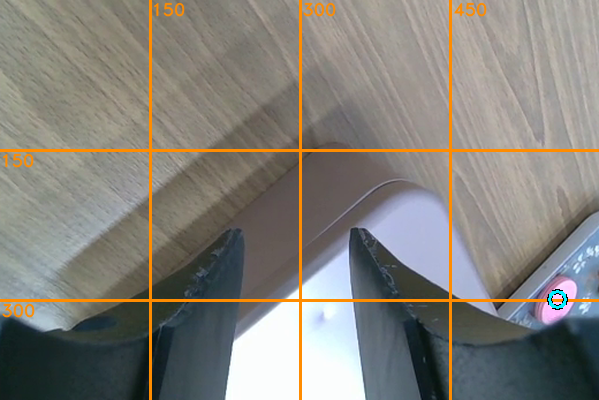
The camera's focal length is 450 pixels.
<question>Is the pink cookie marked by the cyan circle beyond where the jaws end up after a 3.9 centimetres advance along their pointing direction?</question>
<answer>yes</answer>
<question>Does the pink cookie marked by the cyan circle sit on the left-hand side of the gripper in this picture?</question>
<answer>no</answer>
